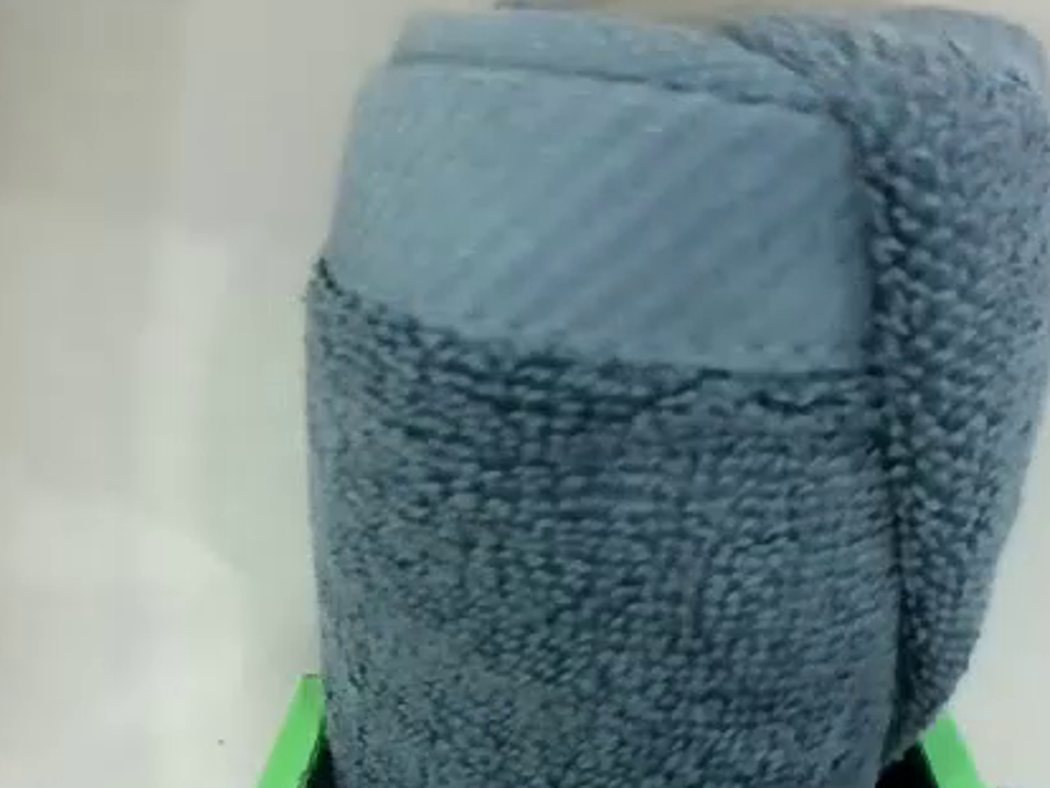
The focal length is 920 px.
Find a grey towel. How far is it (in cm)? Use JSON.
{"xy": [686, 310], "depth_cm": 7.9}
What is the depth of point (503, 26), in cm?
7.8
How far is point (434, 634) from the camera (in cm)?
9.3
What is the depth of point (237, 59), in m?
0.12
